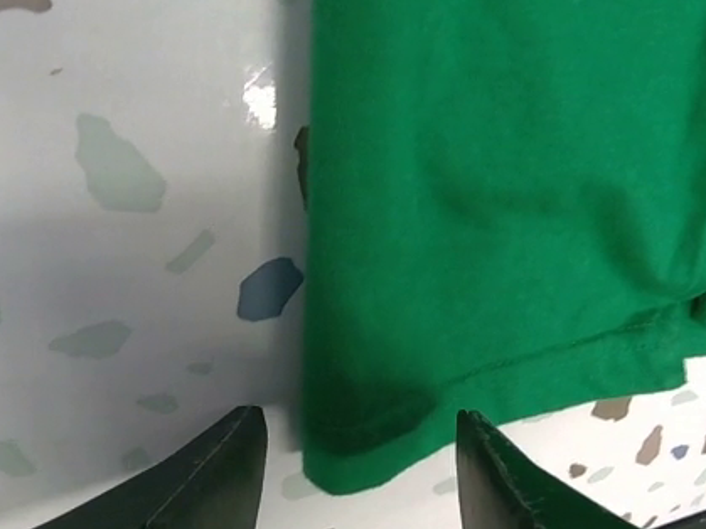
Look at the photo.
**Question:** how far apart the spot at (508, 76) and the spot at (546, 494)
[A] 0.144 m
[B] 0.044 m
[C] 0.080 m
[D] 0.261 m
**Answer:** C

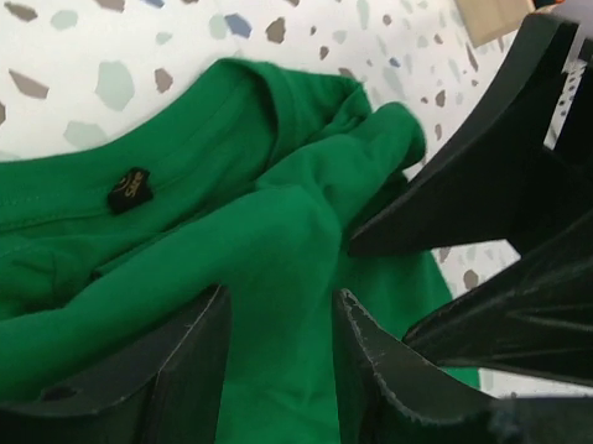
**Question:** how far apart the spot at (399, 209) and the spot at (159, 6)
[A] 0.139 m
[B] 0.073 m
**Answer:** A

